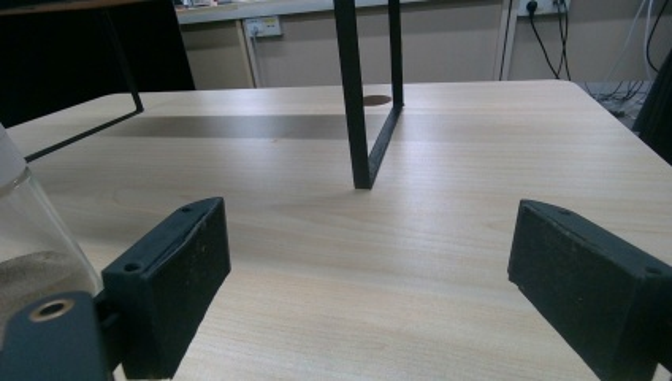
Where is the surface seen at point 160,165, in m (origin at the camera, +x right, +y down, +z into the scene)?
(-0.216, -0.031, 0.424)

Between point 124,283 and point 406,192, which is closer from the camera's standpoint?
point 124,283

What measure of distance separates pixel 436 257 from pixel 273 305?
113 millimetres

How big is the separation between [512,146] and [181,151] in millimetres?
410

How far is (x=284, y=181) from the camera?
35.7 cm

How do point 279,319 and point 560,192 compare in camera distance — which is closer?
point 279,319

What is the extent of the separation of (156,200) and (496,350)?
1.056 feet

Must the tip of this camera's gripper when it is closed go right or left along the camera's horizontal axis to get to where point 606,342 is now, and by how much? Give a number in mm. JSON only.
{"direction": "right", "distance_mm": 45}

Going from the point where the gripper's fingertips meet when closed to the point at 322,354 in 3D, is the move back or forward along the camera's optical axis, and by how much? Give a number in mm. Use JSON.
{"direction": "forward", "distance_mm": 67}

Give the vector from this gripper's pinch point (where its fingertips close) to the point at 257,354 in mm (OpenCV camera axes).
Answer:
(-50, 81, 70)

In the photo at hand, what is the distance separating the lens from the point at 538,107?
18.82 inches

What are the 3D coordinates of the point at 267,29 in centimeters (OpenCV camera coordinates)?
(-30.4, -71.3, 152.1)

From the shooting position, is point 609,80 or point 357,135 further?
point 609,80

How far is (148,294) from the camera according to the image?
6.1 cm

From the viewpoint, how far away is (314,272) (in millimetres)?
235

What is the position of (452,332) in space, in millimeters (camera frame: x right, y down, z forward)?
(63, 76, 185)

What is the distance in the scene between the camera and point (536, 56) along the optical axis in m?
1.27

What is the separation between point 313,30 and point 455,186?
1.32m

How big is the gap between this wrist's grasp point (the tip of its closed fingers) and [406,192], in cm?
21.0

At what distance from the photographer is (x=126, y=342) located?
0.06 metres

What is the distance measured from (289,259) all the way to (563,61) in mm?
1436

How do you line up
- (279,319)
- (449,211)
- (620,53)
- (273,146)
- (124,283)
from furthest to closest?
1. (620,53)
2. (273,146)
3. (449,211)
4. (279,319)
5. (124,283)

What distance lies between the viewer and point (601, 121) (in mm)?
412

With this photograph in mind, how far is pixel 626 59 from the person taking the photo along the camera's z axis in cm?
121.9

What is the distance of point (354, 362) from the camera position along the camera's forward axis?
175 millimetres

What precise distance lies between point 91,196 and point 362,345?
0.34 m

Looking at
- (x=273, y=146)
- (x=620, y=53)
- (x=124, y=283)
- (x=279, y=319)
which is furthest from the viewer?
(x=620, y=53)
